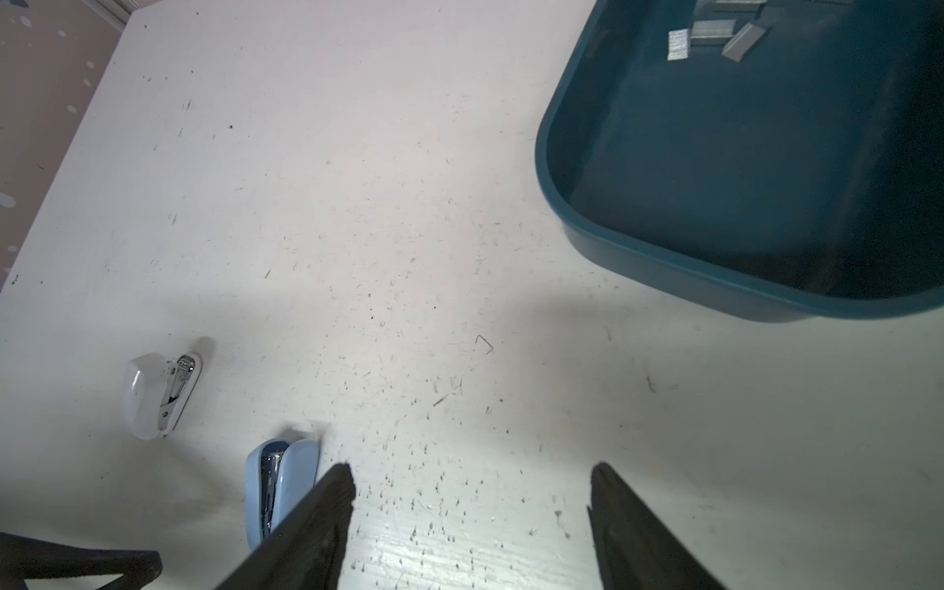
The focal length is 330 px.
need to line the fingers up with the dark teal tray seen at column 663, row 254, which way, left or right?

right

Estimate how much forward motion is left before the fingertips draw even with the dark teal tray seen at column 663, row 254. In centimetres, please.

6.0

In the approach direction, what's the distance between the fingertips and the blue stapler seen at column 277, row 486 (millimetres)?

68

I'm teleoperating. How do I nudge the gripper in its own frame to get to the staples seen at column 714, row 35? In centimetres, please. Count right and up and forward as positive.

(16.2, 12.9, 19.9)

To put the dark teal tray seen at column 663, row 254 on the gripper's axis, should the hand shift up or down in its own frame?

up

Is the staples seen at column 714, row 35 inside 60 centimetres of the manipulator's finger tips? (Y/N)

Y.

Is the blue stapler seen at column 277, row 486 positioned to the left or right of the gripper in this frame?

left

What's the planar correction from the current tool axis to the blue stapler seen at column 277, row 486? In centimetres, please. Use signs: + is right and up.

(-11.4, -10.1)

